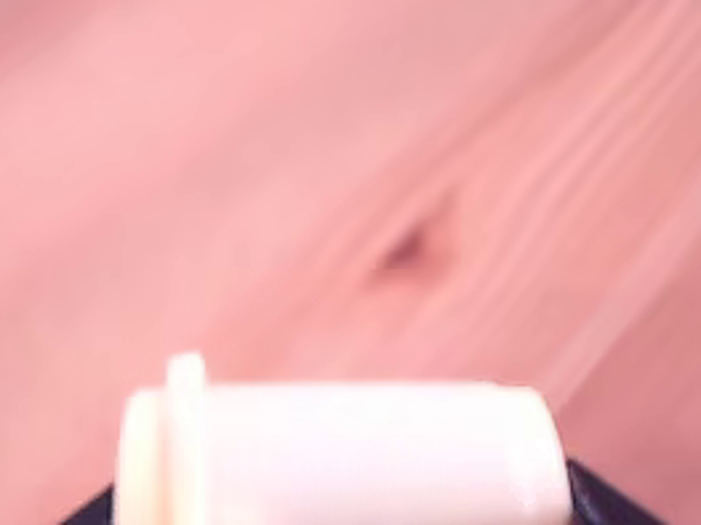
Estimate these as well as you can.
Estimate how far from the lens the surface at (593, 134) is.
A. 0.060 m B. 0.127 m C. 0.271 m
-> C
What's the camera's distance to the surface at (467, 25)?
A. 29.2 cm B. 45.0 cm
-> A
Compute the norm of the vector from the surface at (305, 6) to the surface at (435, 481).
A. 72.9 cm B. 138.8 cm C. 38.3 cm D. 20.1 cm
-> D
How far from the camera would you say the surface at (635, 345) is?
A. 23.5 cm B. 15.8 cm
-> A
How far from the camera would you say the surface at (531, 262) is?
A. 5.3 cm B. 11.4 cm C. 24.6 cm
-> C
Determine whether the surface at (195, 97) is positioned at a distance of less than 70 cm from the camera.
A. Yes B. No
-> A
